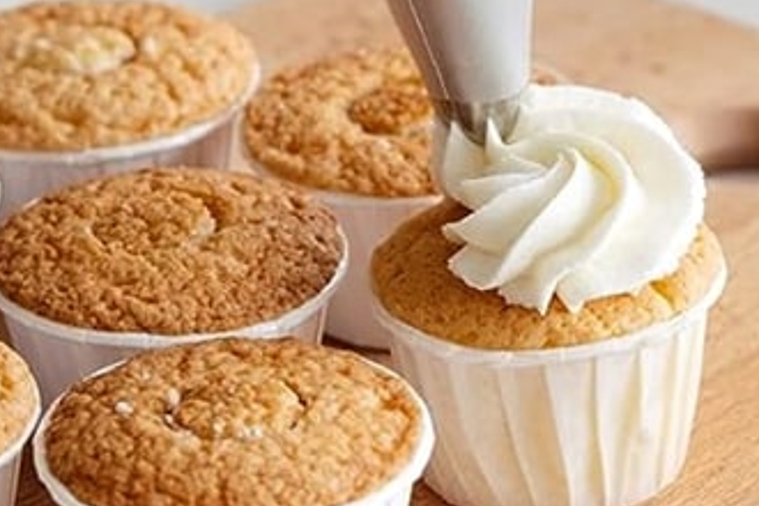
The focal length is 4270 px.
What depth does the camera see the metal piping nozzle at? Estimated at 75.5 cm.
What depth would a depth sensor at the camera report for the cupcake located at (x=555, y=307)? Around 77.2 cm.
Camera distance of the fluted paper liner located at (x=560, y=419)? It's about 77.1 cm away.
Along the viewing direction, how far away is the swirl of white frosting? That's 77.1 cm.
What's the camera's distance to the point at (x=737, y=422)? Estimated at 79.9 cm.
From the camera, how far is the point at (x=155, y=380)? 75.3 cm or so.
Would you say the point at (x=730, y=350) lies more than 47 cm from where the camera is? Yes.
From the camera, how far is the point at (x=139, y=382)? It's about 75.3 cm away.
